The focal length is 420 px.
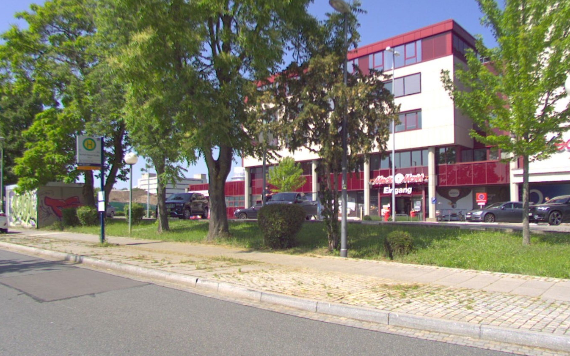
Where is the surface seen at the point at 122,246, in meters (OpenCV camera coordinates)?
(-5.45, 2.23, 14.34)

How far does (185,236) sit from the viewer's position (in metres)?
16.2

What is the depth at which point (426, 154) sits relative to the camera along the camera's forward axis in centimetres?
4192

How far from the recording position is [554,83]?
8912 mm

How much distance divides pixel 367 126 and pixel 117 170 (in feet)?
66.2

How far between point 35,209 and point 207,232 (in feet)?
50.3

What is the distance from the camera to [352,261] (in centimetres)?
918

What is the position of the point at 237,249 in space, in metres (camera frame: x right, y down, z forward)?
(-1.36, 2.03, 12.26)

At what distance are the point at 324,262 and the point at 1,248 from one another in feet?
41.0

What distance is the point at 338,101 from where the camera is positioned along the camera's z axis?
372 inches

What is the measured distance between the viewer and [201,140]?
12.3 meters

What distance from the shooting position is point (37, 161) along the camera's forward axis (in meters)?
23.4

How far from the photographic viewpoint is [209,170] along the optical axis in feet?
46.9

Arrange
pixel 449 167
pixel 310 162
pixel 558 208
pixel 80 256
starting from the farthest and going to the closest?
pixel 310 162 > pixel 449 167 > pixel 558 208 > pixel 80 256

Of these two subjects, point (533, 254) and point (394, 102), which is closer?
point (533, 254)

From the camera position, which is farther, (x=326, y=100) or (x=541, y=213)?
(x=541, y=213)

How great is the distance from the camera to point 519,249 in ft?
30.1

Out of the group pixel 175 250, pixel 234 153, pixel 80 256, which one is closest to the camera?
pixel 80 256

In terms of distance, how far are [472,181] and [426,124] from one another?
6868 millimetres

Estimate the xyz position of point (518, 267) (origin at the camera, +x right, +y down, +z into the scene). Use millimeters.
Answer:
(4351, 1627, 7626)

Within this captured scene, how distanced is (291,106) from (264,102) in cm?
83

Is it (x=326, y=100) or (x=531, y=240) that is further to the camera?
(x=531, y=240)

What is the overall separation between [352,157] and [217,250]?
5110 millimetres
